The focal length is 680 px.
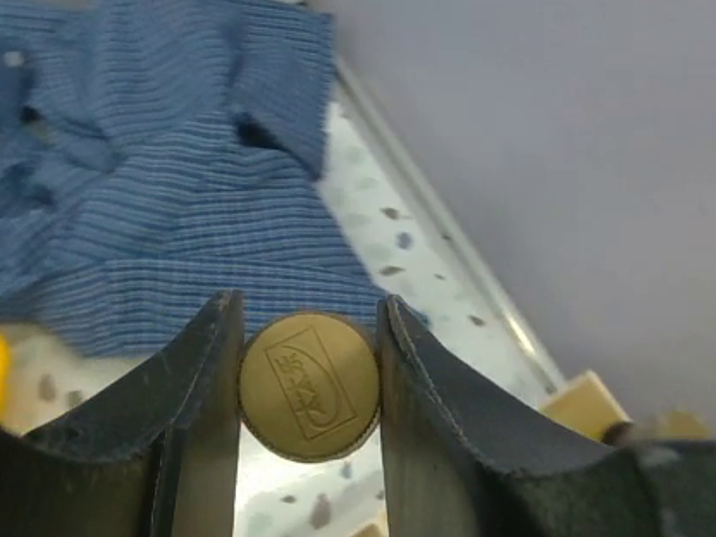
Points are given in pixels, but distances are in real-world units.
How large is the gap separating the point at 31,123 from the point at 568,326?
1.473 feet

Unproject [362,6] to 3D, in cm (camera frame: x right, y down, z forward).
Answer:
(0.4, -24.2, 61.2)

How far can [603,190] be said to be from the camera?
1.483 ft

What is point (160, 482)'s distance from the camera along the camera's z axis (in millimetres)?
69

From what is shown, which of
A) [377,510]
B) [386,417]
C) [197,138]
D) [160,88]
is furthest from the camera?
[160,88]

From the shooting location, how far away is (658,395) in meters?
0.485

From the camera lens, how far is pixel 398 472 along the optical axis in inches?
4.41

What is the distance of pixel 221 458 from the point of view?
0.357 ft

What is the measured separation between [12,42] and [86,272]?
0.874 feet

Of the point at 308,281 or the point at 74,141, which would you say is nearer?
the point at 308,281

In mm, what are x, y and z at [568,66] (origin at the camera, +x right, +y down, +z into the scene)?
(134, -129, 432)

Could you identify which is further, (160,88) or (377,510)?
(160,88)

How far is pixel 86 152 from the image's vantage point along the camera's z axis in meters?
0.470

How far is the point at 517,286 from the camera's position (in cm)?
57.6

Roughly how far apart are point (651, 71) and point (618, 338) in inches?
7.78

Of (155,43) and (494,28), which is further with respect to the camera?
(155,43)

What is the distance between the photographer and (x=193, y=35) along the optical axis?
0.524 m

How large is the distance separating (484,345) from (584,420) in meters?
0.091

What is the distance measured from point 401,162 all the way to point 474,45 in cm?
14.0

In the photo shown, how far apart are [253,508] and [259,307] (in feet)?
0.430

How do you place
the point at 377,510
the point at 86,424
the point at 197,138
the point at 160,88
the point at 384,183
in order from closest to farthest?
the point at 86,424
the point at 197,138
the point at 377,510
the point at 160,88
the point at 384,183

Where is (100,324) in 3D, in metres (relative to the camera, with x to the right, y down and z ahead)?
(-0.161, 0.035, 0.416)

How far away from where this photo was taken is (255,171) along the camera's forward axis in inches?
17.20
